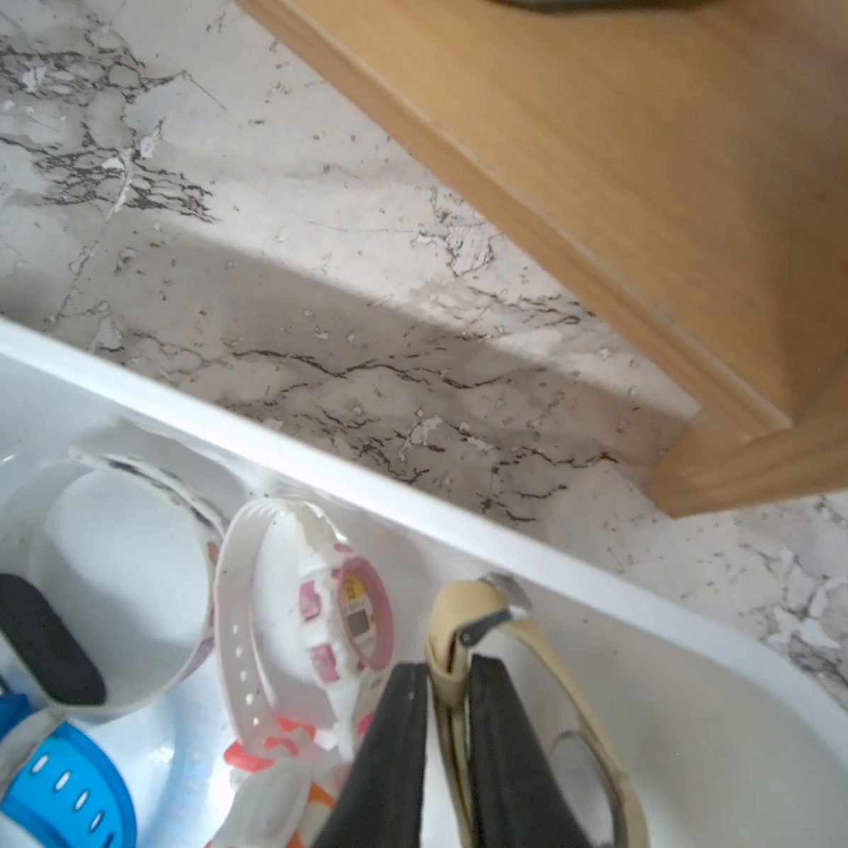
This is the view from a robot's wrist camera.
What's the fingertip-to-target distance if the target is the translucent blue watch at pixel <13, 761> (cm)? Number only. 9.0
